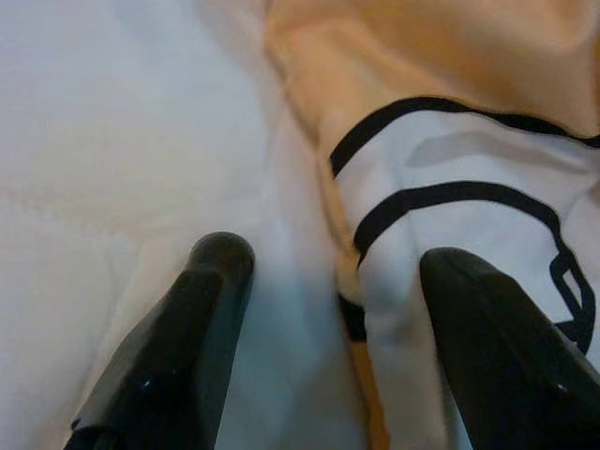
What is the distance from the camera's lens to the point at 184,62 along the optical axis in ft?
0.425

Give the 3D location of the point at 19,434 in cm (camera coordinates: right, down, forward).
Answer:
(-5.9, 4.3, 7.9)

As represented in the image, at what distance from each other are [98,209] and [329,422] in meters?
0.081

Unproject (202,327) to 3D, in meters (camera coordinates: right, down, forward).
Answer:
(-0.017, 0.017, 0.065)

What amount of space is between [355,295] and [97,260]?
0.215 feet

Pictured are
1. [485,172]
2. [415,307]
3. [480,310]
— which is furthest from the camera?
[485,172]

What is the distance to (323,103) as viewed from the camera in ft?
0.375

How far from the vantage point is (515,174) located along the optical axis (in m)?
0.117

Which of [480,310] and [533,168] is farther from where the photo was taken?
[533,168]

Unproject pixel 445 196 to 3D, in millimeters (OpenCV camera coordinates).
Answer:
(40, -9, 106)

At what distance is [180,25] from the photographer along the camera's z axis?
137mm

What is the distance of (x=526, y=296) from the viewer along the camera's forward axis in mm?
72

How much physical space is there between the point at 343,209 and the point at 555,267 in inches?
2.66

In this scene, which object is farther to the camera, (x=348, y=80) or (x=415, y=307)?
(x=348, y=80)

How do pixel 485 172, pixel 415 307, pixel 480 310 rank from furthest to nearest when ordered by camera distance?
1. pixel 485 172
2. pixel 415 307
3. pixel 480 310

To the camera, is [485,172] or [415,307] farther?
[485,172]

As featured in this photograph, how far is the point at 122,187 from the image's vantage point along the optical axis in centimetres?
10.5

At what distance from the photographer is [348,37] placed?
4.79 inches

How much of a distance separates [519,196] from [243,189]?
83mm

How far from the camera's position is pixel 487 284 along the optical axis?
0.075 meters

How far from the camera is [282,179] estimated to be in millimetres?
116

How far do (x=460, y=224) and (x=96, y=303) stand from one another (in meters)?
0.095

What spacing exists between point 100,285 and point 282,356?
4.8 centimetres
